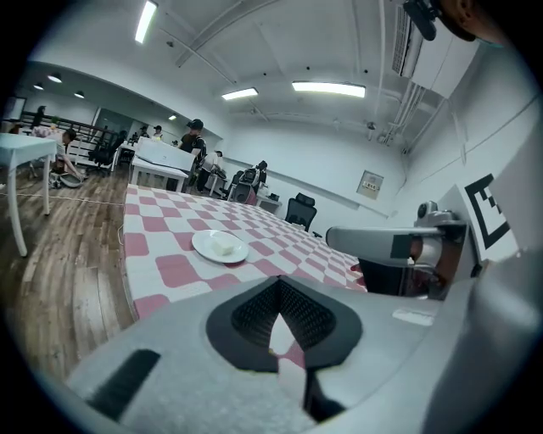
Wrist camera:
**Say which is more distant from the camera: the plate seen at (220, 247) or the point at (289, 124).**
the point at (289, 124)

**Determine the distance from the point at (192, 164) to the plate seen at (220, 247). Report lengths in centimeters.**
183.0 cm

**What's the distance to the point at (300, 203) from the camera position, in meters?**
2.123 m

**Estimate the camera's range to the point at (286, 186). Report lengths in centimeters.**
333.9 cm

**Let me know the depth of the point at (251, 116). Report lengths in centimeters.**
377.2 cm

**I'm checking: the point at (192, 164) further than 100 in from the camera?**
no

